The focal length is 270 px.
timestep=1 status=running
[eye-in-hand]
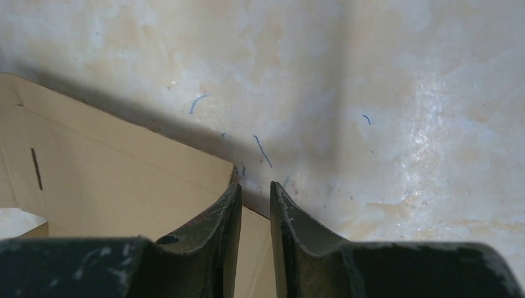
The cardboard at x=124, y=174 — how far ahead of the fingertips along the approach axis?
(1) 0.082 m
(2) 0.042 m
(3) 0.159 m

(2)

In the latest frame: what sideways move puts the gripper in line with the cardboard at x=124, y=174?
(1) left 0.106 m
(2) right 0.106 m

(1)

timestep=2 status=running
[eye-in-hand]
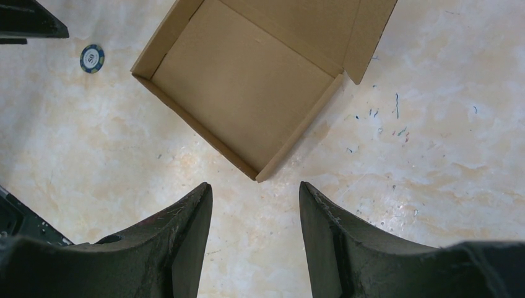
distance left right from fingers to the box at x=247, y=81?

Left 0.012 m

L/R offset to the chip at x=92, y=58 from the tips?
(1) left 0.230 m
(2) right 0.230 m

(1)

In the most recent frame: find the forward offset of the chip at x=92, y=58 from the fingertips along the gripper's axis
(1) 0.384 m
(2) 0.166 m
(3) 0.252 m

(3)

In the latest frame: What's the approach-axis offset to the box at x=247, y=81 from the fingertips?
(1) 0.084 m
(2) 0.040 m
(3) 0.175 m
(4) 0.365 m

(3)

